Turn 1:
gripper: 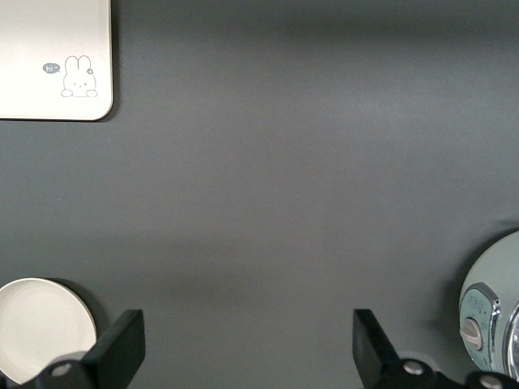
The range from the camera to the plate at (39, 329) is 24.4 in.
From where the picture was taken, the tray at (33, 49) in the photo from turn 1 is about 22.0 in away.
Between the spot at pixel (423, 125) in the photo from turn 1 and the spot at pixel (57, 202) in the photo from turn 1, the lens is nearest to the spot at pixel (423, 125) in the photo from turn 1.
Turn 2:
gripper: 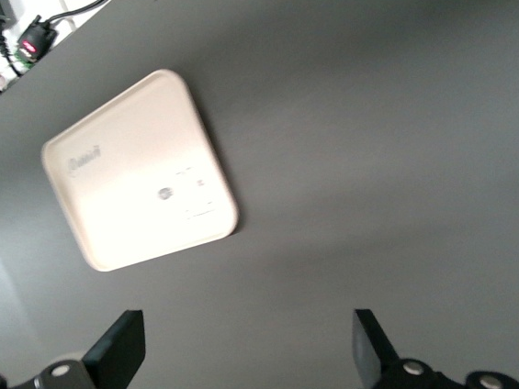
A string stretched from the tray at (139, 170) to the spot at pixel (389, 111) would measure 13.2 in.
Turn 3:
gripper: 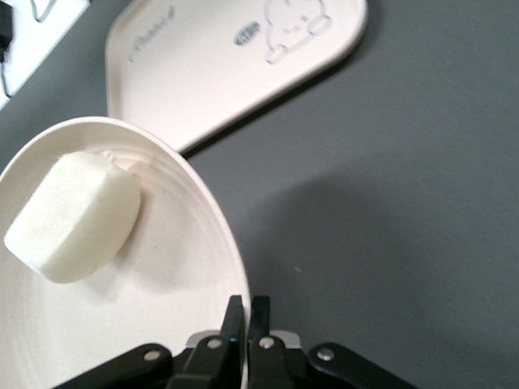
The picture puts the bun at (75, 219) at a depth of 6.6 in.
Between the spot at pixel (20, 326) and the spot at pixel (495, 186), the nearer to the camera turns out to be the spot at pixel (495, 186).
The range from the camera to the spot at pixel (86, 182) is 6.8 in.
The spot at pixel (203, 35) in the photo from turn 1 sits 20.7 in from the camera.
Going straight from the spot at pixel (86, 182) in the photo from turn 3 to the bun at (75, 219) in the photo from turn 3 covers 0.7 in.
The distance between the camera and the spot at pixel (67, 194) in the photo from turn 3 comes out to 6.8 in.
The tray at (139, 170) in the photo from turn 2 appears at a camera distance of 19.6 in.
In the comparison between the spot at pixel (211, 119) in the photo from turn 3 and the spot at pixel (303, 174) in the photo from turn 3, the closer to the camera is the spot at pixel (303, 174) in the photo from turn 3.
